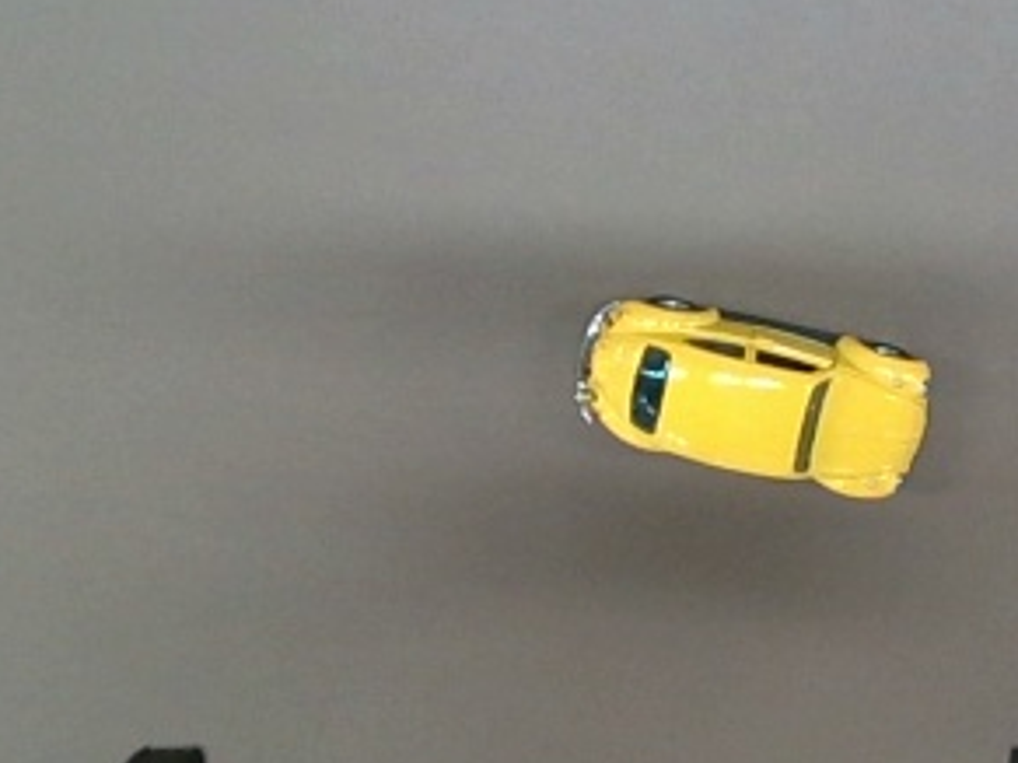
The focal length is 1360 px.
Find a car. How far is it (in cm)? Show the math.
Position in the image: (757, 393)
Opposite edges: (583, 359), (925, 433)
Size in pixels = √((925 - 583)² + (433 - 359)²) = 350 px
Actual size ≈ 10.8 cm
Depth = focal length × actual size / size in pixels = 1360 × 10.8 / 350 = 42.0 cm
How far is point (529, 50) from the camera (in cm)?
42.0
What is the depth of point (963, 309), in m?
0.43
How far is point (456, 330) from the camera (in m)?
0.44
